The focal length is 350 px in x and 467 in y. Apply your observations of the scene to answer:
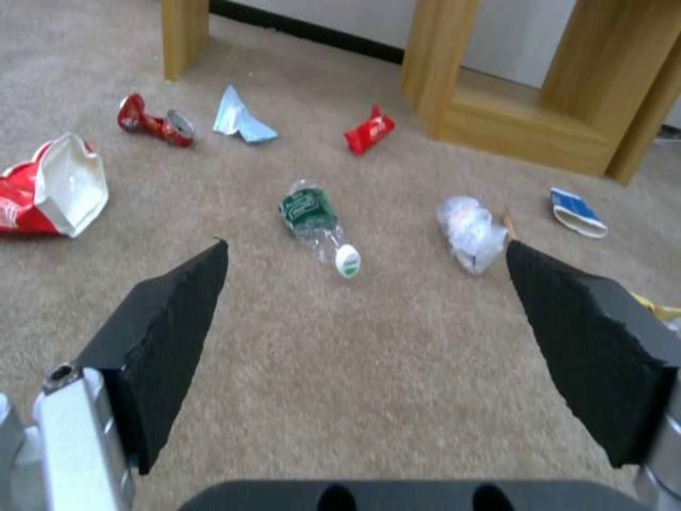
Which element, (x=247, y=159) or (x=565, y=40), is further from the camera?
(x=565, y=40)

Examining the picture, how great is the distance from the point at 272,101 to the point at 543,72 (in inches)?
52.74

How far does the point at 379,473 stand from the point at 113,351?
29.2 centimetres

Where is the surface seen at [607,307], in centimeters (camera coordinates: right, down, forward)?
(6.7, 1.0, 8.3)

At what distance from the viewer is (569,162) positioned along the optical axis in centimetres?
100.9

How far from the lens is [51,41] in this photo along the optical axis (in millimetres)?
778

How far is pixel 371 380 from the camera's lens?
0.38 meters

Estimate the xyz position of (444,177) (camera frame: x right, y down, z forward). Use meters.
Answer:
(0.240, -0.130, 0.777)

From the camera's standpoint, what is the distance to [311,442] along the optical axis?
316mm

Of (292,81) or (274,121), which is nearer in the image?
(274,121)

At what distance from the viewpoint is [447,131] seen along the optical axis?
3.025 feet

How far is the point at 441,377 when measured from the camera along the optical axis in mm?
400

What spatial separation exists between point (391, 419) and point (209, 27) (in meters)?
1.20

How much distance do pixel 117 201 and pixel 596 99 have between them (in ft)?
4.30

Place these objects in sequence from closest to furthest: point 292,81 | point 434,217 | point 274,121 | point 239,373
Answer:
1. point 239,373
2. point 434,217
3. point 274,121
4. point 292,81

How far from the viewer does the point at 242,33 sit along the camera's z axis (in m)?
1.20

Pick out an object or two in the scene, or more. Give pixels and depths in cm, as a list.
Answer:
- green-label bottle [316, 219]: 50.0 cm

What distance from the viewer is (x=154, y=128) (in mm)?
590
